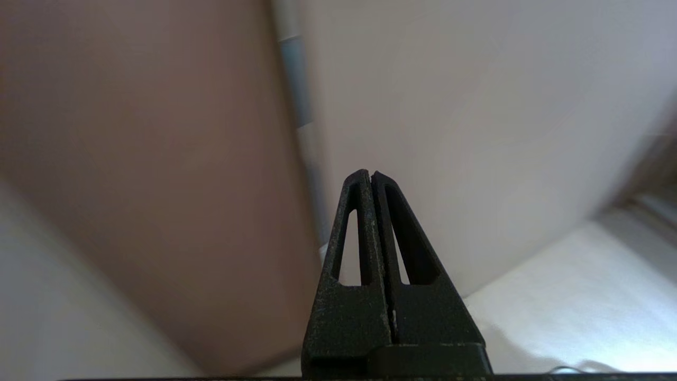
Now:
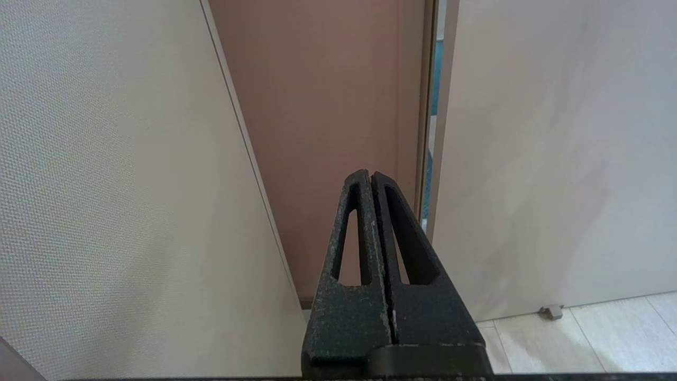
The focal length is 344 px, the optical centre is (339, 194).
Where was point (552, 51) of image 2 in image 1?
[412, 125]
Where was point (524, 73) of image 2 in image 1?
[392, 148]
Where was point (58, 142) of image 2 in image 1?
out of view
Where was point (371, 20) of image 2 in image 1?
[219, 119]
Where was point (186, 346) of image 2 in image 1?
out of view
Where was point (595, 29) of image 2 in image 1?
[443, 99]
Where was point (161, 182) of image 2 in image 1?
out of view
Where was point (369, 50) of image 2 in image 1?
[227, 146]
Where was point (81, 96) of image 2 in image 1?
out of view
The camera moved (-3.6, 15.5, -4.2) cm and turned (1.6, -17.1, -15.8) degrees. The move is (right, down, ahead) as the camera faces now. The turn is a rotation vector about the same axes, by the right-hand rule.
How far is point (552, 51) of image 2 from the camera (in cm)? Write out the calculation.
Same point in image 1: (412, 125)
Lens distortion: small
Without the rotation = (412, 125) rotated by (-1.6, 17.1, 15.8) degrees = (546, 167)
Disparity in y = 167 - 51 = 116 px
Pixels from centre = 167 - 194 = -27 px
Depth = (focal length · move down - pixels from centre · move ahead) / disparity = (344 · 15.5 - (-27) · (-4.2)) / 116 = (5332 - 113.4) / 116 = 5218.6 / 116 = 45.0 cm
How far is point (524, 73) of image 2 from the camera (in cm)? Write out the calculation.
Same point in image 1: (392, 148)
Lens distortion: small
Without the rotation = (392, 148) rotated by (-1.6, 17.1, 15.8) degrees = (515, 186)
Disparity in y = 186 - 73 = 113 px
Pixels from centre = 186 - 194 = -8 px
Depth = (focal length · move down - pixels from centre · move ahead) / disparity = (344 · 15.5 - (-8) · (-4.2)) / 113 = (5332 - 33.6) / 113 = 5298.4 / 113 = 46.9 cm
